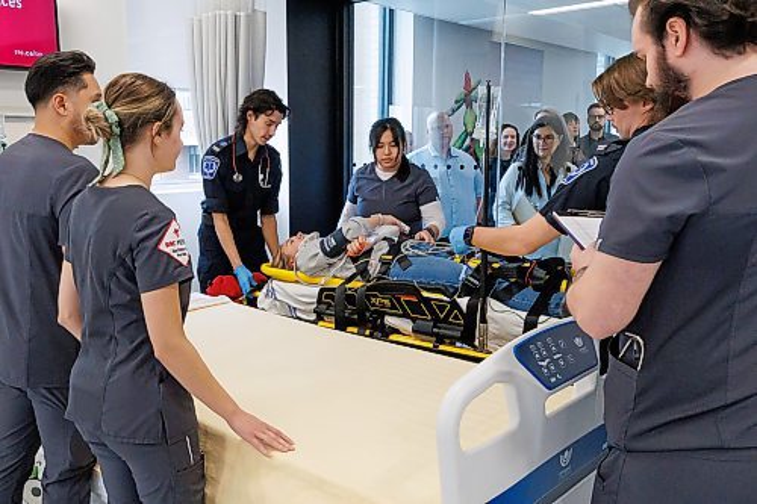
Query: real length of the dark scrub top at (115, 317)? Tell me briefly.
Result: Around 0.70 m long.
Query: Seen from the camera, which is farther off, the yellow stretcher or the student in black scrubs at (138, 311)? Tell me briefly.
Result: The yellow stretcher is further.
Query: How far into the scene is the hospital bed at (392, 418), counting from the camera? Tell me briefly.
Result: About 3.24 m.
